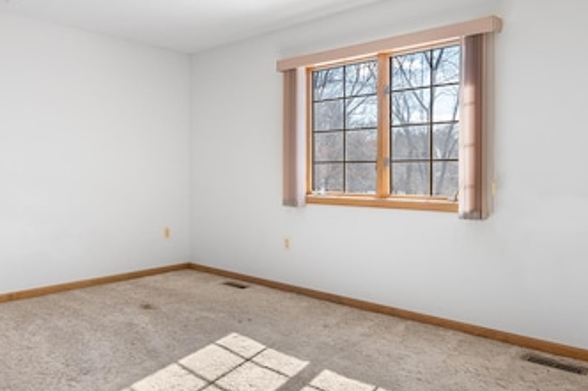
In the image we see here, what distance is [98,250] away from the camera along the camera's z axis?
459 centimetres

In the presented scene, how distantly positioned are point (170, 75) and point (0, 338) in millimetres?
3274

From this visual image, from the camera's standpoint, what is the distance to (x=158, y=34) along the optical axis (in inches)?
184

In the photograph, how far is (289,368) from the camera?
2.88 metres

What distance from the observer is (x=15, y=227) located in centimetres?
389

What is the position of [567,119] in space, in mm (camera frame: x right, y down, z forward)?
(1574, -460, 3363)

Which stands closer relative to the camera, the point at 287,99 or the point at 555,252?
the point at 555,252

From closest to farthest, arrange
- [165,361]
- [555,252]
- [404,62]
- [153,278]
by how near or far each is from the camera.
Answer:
[165,361], [555,252], [404,62], [153,278]

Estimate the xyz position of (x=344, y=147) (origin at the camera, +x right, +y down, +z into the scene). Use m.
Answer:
(0.39, -0.41, 4.44)

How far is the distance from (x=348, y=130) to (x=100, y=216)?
244 cm

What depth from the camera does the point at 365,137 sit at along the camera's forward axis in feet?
14.1

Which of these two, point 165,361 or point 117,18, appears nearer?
point 165,361

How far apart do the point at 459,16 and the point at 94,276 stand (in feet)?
12.2

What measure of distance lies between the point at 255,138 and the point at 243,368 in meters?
2.59

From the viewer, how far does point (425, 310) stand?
3922 millimetres

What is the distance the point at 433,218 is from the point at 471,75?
3.33 feet

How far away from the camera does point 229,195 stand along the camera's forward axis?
203 inches

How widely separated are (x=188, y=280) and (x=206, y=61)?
236 cm

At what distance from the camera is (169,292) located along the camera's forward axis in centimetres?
439

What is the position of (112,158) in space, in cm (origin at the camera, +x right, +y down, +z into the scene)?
(-181, -37, 470)

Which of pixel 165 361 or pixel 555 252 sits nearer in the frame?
pixel 165 361

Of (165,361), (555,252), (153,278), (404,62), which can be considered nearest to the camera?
(165,361)

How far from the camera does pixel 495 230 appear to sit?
3619mm
